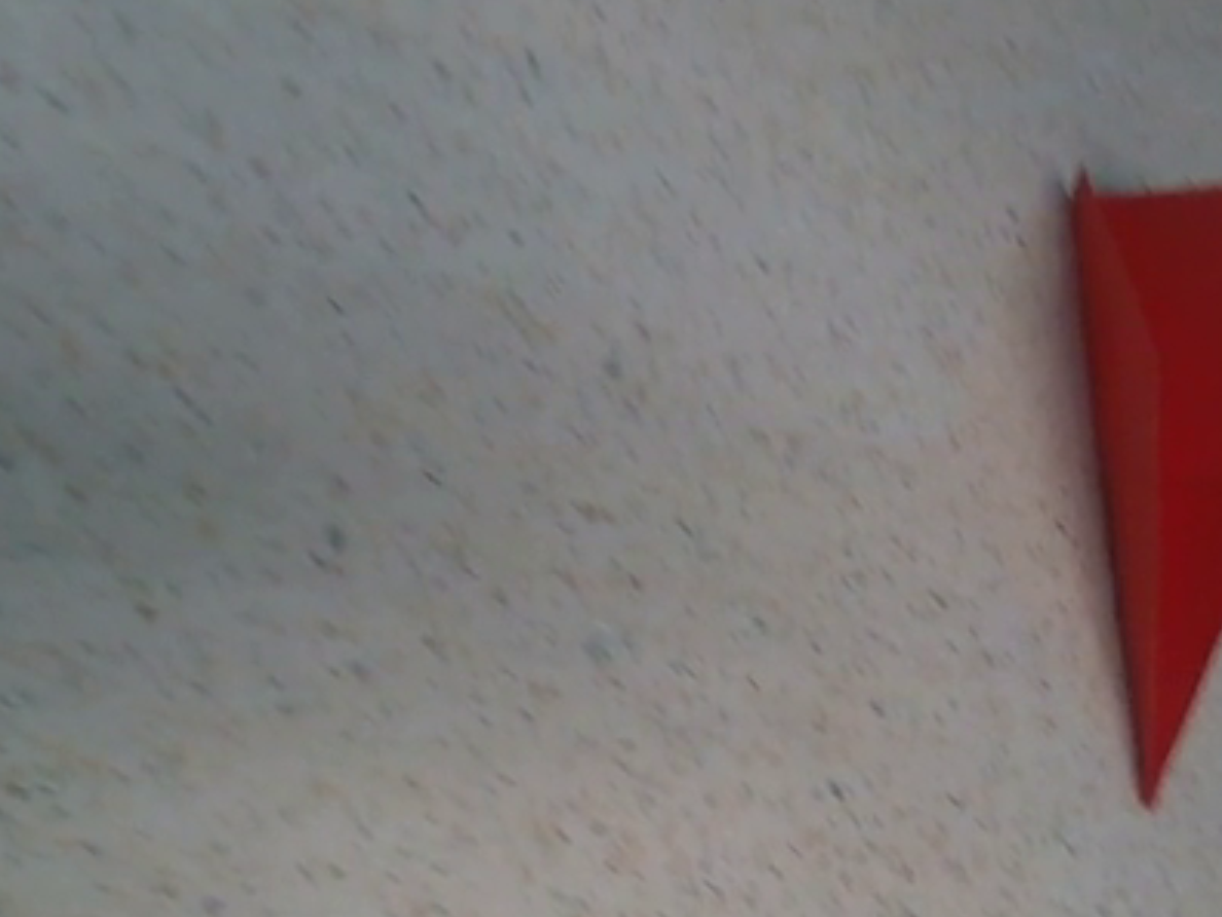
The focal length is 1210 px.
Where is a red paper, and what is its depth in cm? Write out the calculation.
Location: (1186, 270)
Edge pixels: (1179, 730), (1194, 190)
Size in pixels = sqrt((1194 - 1179)**2 + (730 - 190)**2) = 540 px
Actual size ~ 16.5 cm
Depth = focal length * actual size / size in pixels = 1210 * 16.5 / 540 = 37.0 cm
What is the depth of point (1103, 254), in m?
0.37
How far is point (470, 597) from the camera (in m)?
0.26
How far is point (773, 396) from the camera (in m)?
0.32
